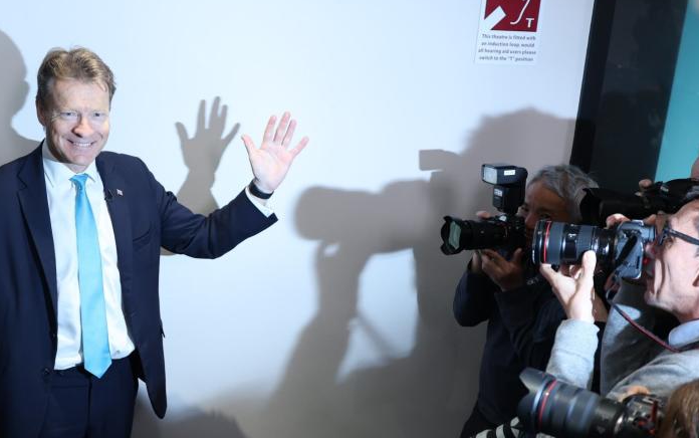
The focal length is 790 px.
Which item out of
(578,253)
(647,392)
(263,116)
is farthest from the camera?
(263,116)

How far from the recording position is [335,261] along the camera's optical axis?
247 cm

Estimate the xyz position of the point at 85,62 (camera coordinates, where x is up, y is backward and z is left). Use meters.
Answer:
(0.38, -1.87, 0.63)

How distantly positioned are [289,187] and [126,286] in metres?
0.62

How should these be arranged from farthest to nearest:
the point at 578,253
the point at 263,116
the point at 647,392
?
the point at 263,116
the point at 578,253
the point at 647,392

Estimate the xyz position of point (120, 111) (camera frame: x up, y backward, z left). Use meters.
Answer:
(0.30, -2.18, 0.64)

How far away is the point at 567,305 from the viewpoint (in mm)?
1804

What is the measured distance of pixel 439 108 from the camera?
7.95 ft

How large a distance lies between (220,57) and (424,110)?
62 cm

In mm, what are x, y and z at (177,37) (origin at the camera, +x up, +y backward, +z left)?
(498, -2179, 475)

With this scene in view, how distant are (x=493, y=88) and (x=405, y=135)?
0.96 ft

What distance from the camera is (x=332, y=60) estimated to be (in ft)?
7.58

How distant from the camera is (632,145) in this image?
2.68 metres

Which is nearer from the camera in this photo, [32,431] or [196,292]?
[32,431]

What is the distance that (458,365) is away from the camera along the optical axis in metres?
2.65

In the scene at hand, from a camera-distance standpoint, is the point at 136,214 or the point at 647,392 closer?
the point at 647,392

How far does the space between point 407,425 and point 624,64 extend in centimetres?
132

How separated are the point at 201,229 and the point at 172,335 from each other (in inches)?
17.1

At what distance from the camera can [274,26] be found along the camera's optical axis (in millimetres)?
2245

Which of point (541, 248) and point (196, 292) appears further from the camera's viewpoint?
point (196, 292)

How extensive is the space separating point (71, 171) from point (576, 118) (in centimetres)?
152

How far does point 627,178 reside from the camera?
2721 mm

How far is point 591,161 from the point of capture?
263 cm
